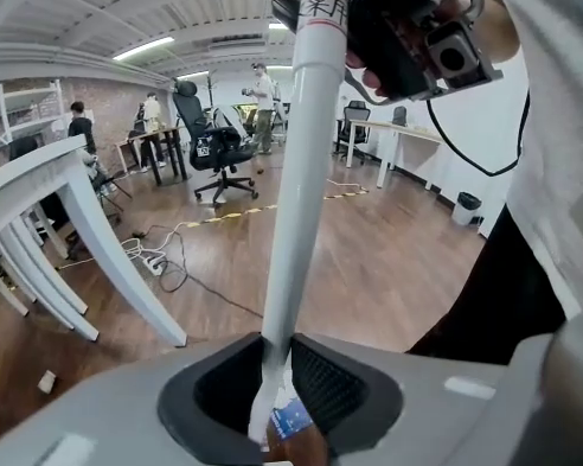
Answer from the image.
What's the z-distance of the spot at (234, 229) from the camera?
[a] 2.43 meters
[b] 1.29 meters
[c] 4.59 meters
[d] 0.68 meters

b

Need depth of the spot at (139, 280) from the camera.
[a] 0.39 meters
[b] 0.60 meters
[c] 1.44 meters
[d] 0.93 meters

a

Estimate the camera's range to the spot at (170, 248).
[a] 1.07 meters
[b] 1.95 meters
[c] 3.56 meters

a

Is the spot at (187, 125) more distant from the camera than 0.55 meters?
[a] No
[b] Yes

b

